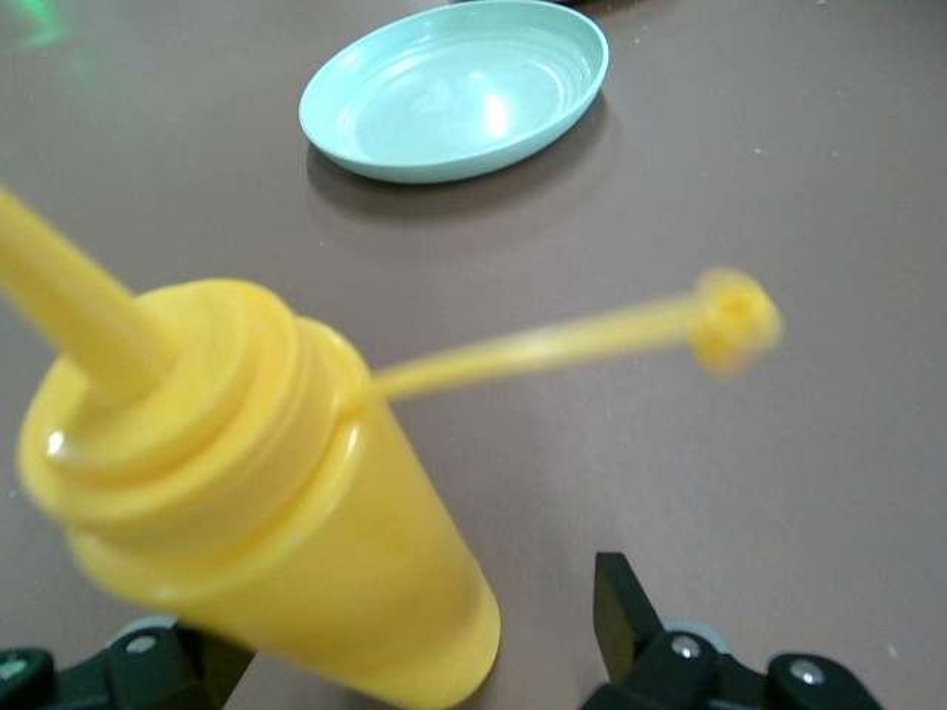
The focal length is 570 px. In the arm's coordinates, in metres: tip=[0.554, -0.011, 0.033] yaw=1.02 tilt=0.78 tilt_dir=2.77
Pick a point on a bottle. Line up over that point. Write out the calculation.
Bottle: at (265, 503)
Where the gripper would land: (439, 565)
Gap right in the picture ≈ 0.004 m
Gap up in the picture ≈ -0.024 m (as if seen from straight overhead; perspective puts the point's pixel above the landing spot)
Picture right, in the arm's axes = (cos(yaw), sin(yaw)) = (cos(1.02), sin(1.02)) = (0.523, 0.852)
Picture up, in the arm's axes = (-sin(yaw), cos(yaw)) = (-0.852, 0.523)
Move = gap right × picture right + gap up × picture up = 0.004 × (0.523, 0.852) + (-0.024) × (-0.852, 0.523) = (0.023, -0.009) m
Target = tip + move = (0.554, -0.011) + (0.023, -0.009) = (0.577, -0.020) m
Distance to move = √(0.023² + (-0.009)²) = 0.025 m
Lined up to begin with (within 0.02 m)? 0.025 ≥ 0.02, so no
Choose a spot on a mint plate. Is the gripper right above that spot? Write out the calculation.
Mint plate: at (457, 89)
Where the gripper would land: (439, 565)
Gap right in the picture ≈ -0.002 m
Gap up in the picture ≈ 0.324 m
Picture right, in the arm's axes = (cos(yaw), sin(yaw)) = (cos(1.02), sin(1.02)) = (0.523, 0.852)
Picture up, in the arm's axes = (-sin(yaw), cos(yaw)) = (-0.852, 0.523)
Move = gap right × picture right + gap up × picture up = -0.002 × (0.523, 0.852) + 0.324 × (-0.852, 0.523) = (-0.277, 0.168) m
Target = tip + move = (0.554, -0.011) + (-0.277, 0.168) = (0.277, 0.157) m
Distance to move = √((-0.277)² + 0.168²) = 0.324 m
Lined up (within 0.02 m)? 0.324 ≥ 0.02, so no
